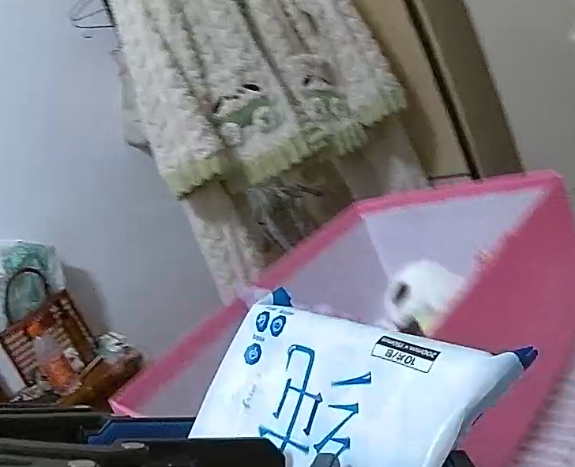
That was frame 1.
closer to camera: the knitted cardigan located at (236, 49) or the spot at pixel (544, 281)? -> The spot at pixel (544, 281).
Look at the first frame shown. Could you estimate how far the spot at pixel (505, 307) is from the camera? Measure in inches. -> 12.2 inches.
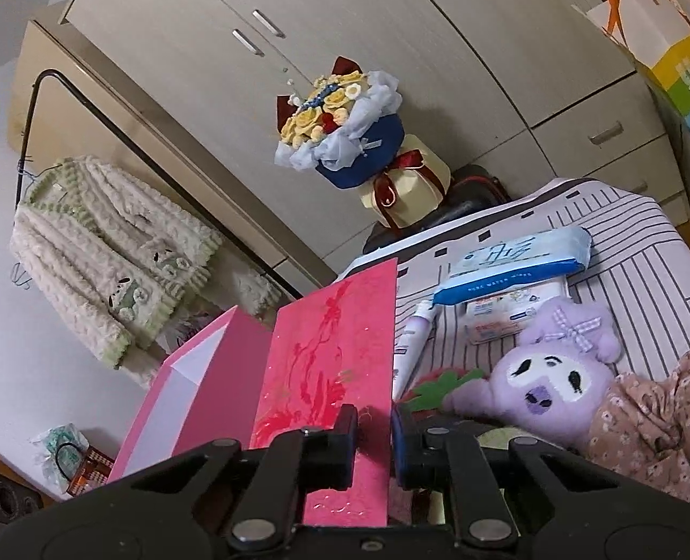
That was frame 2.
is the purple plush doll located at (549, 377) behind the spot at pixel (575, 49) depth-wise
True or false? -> False.
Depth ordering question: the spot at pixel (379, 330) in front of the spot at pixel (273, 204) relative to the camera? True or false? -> True.
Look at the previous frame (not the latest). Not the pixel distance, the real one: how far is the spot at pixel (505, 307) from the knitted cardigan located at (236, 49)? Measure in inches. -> 38.2 inches.
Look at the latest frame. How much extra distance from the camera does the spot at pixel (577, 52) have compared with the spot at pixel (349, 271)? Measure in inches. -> 5.5 inches.
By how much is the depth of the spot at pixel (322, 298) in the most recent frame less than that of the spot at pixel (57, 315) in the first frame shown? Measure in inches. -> 47.7 inches.
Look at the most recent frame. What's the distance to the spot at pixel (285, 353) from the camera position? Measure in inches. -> 8.1 inches.
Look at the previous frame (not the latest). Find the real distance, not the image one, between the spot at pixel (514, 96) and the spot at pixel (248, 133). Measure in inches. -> 20.8 inches.
